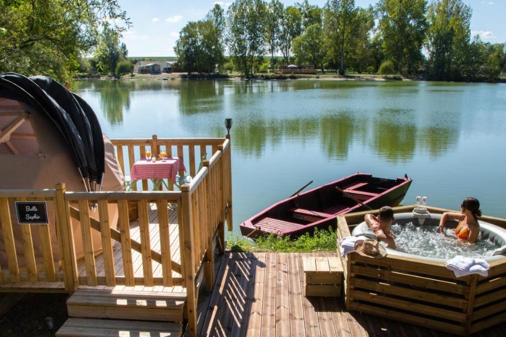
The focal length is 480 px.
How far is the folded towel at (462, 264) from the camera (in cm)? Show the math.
Edges: (446, 262), (473, 262)
True size ≈ 31.3 cm
Apparent size = 473 - 446 = 27 px
Depth = focal length · true size / apparent size = 480 · 31.3 / 27 = 556.4 cm
